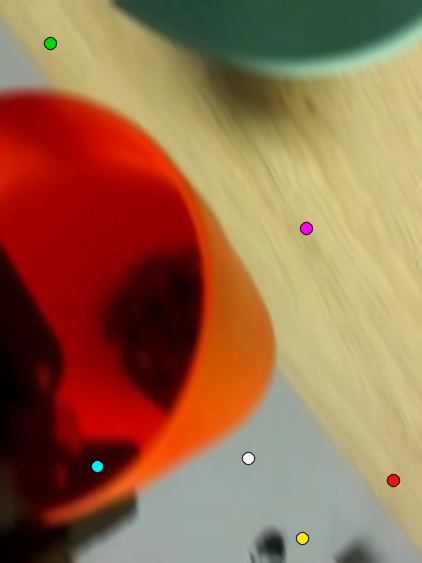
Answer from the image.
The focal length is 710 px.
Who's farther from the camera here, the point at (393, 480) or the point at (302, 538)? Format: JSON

{"result": "point at (302, 538)"}

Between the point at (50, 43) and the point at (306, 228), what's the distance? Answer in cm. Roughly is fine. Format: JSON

{"result_cm": 17}

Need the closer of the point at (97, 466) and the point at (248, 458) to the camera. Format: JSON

{"result": "point at (97, 466)"}

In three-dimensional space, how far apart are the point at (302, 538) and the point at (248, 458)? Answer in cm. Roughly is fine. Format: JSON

{"result_cm": 15}

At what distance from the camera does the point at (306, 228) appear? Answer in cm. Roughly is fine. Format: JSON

{"result_cm": 37}

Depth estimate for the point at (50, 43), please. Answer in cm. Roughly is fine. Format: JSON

{"result_cm": 38}

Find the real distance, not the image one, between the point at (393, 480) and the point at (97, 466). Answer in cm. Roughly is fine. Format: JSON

{"result_cm": 50}

